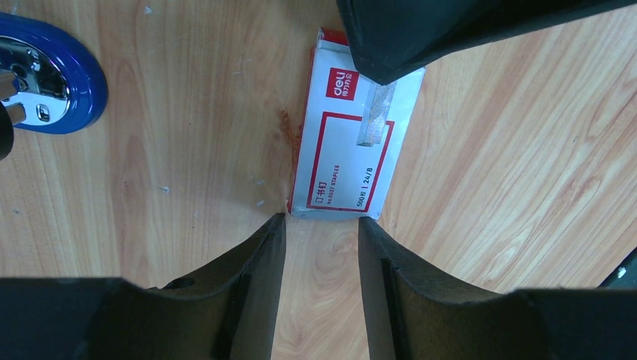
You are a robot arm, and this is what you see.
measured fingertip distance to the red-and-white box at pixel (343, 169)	3.3 centimeters
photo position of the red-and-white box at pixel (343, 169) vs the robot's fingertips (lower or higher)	higher
